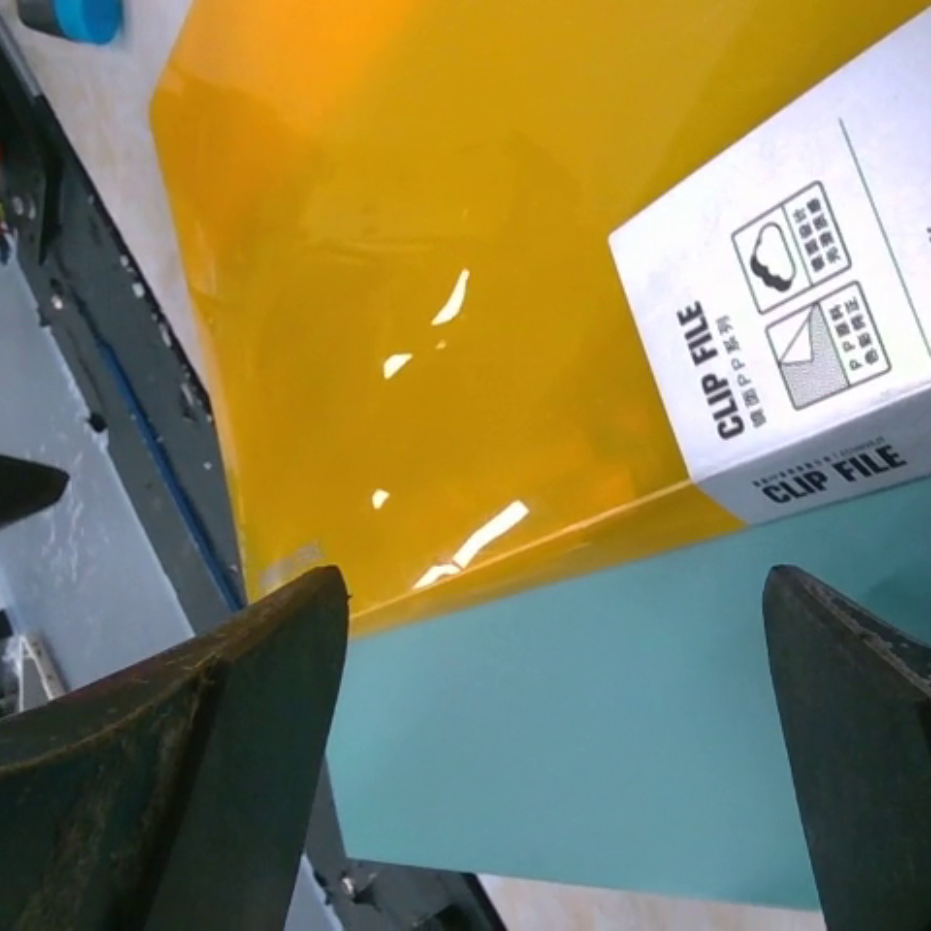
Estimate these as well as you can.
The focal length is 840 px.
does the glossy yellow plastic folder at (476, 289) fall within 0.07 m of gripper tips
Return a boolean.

False

